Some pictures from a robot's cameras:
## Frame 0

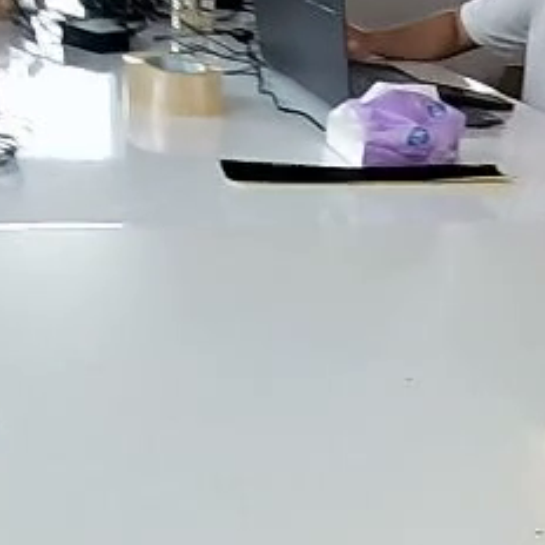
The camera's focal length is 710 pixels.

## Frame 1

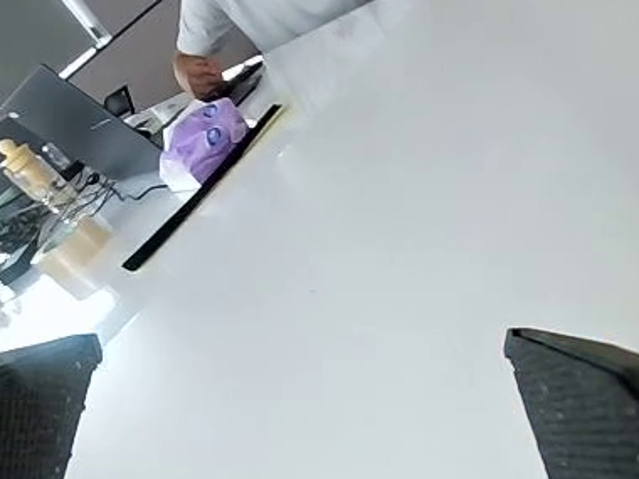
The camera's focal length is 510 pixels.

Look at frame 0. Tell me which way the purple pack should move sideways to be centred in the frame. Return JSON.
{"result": "left"}

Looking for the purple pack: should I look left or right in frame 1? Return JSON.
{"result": "left"}

